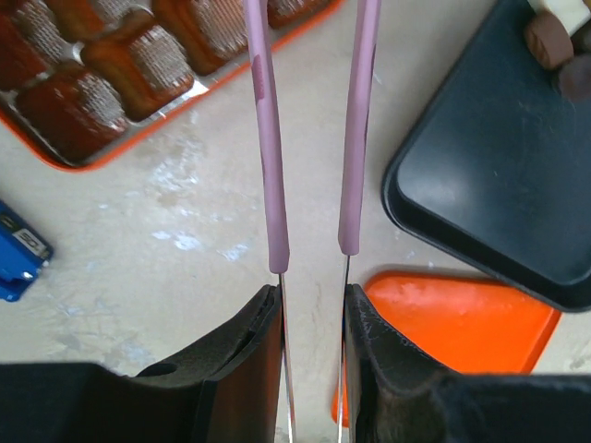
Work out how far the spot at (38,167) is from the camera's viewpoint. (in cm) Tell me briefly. In this image, the depth of the spot at (38,167) is roughly 27.7 cm.
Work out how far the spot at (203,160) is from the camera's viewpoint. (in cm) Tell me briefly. In this image, the depth of the spot at (203,160) is roughly 27.6 cm.
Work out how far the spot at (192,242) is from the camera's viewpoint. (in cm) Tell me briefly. In this image, the depth of the spot at (192,242) is roughly 30.4 cm.
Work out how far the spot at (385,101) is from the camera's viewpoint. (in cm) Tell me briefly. In this image, the depth of the spot at (385,101) is roughly 25.9 cm.
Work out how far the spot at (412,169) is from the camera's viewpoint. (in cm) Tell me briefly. In this image, the depth of the spot at (412,169) is roughly 27.9 cm.
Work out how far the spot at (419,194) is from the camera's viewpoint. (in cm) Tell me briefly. In this image, the depth of the spot at (419,194) is roughly 28.8 cm.
